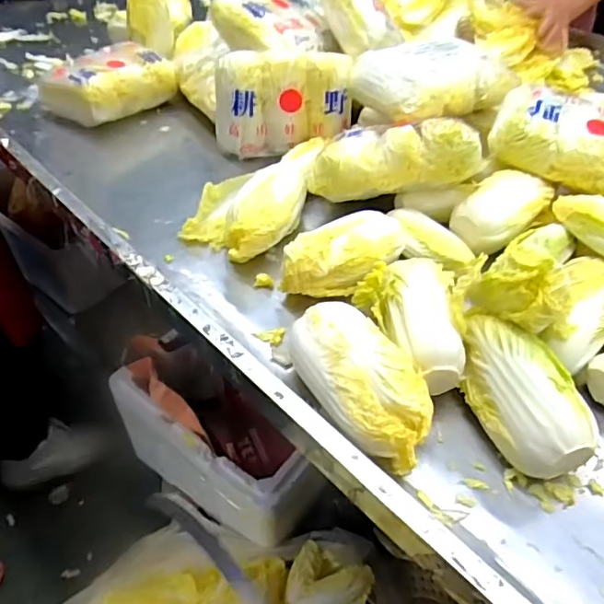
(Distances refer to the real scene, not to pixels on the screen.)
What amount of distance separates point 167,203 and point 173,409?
1.078 feet

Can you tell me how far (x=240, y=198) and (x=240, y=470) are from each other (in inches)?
15.99

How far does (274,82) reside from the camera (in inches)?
28.59

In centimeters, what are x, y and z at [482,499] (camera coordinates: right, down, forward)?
(14.1, 15.5, 43.0)

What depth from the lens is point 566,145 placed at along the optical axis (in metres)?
0.629

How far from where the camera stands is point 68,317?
1383mm

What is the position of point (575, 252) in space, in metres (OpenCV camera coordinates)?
(0.315, -0.057, 0.631)

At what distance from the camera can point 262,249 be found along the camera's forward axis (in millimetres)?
616

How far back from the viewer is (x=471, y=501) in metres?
0.429

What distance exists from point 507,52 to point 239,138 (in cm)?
58.3

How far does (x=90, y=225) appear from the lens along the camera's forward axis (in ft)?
2.000

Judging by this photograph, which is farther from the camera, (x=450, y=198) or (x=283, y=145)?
(x=283, y=145)

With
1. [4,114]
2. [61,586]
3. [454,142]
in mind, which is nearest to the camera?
[454,142]

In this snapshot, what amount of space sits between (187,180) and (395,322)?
1.286 ft

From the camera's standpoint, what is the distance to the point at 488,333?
0.466 meters

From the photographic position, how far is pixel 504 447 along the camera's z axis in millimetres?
441

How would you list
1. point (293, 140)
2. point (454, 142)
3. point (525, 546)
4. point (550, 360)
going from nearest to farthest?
point (525, 546) < point (550, 360) < point (454, 142) < point (293, 140)

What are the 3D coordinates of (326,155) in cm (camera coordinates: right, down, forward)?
(2.8, -17.1, 63.9)

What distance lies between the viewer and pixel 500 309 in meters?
0.479

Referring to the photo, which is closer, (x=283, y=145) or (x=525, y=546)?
(x=525, y=546)

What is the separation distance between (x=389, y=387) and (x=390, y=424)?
0.029 meters

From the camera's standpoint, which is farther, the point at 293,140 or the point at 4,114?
the point at 4,114

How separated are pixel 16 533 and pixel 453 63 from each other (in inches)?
49.31
